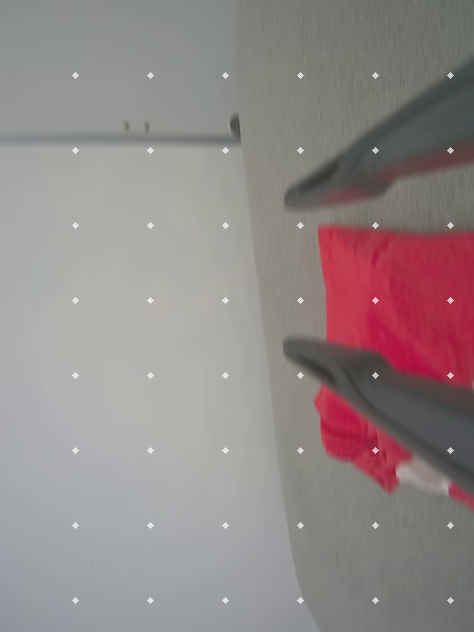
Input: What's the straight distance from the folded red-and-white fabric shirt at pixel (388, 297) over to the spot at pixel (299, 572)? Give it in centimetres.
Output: 67.4 centimeters.
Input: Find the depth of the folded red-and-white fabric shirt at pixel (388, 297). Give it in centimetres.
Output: 23.2 centimeters.
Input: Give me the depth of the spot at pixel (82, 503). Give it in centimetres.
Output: 66.4 centimeters.
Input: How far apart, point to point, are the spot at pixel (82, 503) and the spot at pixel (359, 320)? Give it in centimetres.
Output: 67.1 centimeters.
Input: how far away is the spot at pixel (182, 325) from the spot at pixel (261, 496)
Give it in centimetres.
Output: 48.1 centimeters.
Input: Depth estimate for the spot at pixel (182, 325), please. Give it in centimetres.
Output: 67.6 centimeters.
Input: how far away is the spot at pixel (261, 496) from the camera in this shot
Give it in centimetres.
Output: 84.1 centimeters.
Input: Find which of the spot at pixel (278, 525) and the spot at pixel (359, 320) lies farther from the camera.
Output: The spot at pixel (278, 525).
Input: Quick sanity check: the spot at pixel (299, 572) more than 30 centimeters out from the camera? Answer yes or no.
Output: Yes.
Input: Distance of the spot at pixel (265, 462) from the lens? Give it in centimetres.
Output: 82.7 centimeters.
